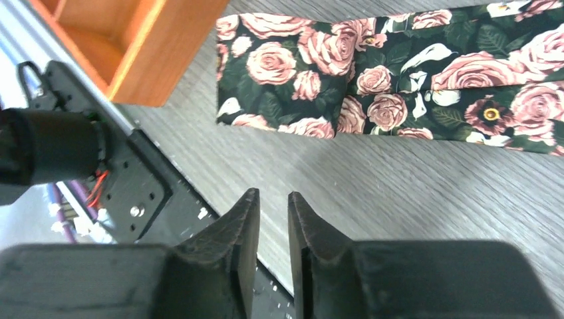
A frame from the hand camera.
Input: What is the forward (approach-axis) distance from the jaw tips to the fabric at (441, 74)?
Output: 0.047 m
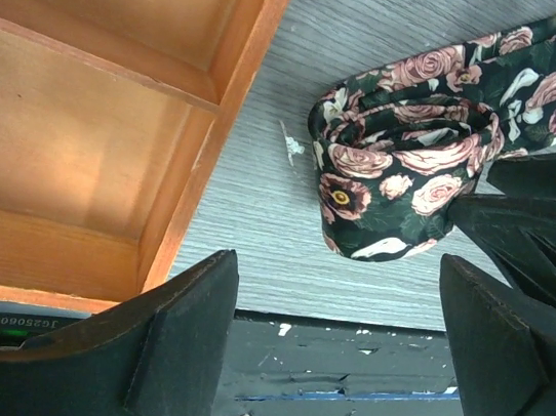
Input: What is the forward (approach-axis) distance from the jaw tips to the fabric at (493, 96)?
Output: 0.102 m
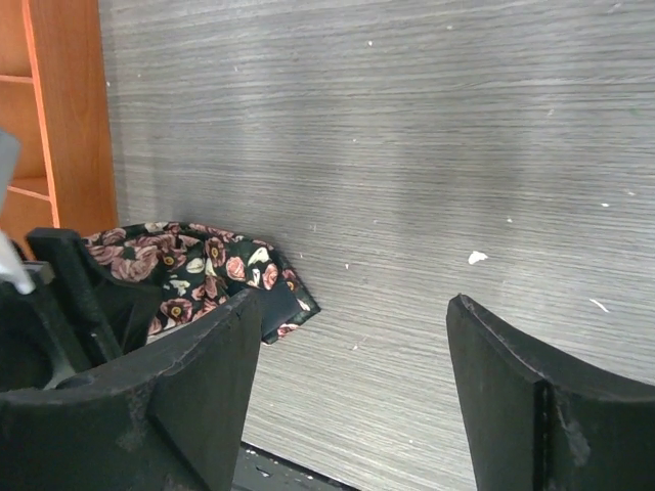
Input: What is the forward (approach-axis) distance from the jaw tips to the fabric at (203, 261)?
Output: 0.110 m
